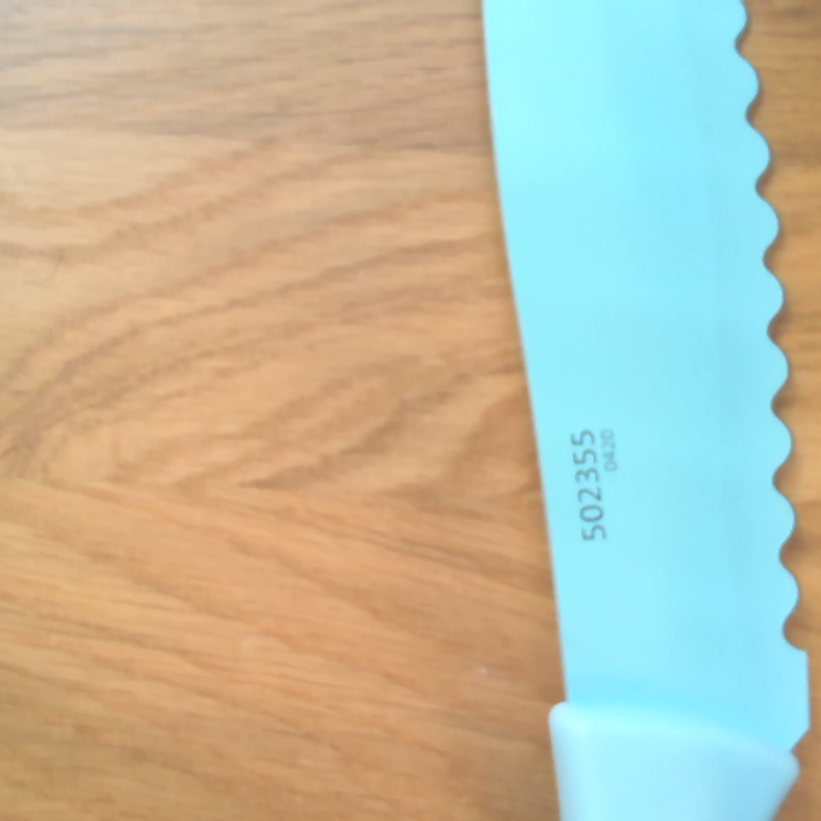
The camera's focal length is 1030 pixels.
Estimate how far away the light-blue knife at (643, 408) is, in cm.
13.7
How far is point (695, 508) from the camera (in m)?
0.135
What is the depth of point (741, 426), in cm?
13.7
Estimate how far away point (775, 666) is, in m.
0.136
